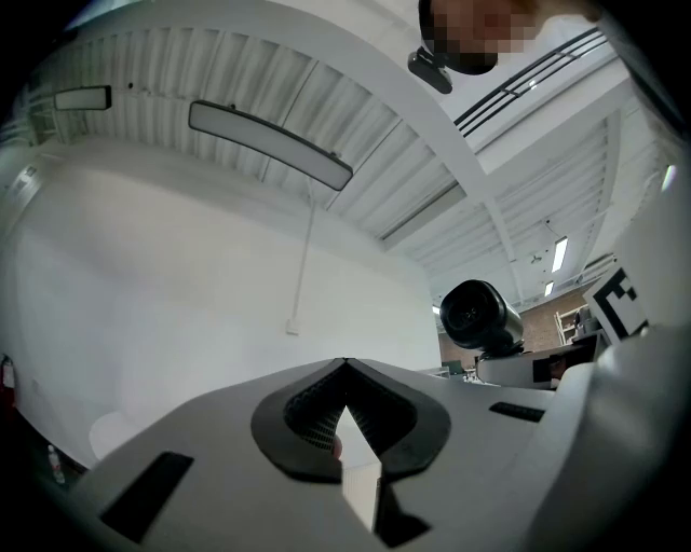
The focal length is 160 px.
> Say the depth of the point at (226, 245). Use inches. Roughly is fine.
37 in
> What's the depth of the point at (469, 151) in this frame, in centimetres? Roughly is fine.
86 cm
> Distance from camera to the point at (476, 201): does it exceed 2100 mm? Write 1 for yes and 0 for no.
0
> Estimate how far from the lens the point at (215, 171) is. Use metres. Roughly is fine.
1.07 m
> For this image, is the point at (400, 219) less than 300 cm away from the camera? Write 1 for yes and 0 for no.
1
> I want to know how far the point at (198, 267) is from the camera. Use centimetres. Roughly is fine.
79 cm
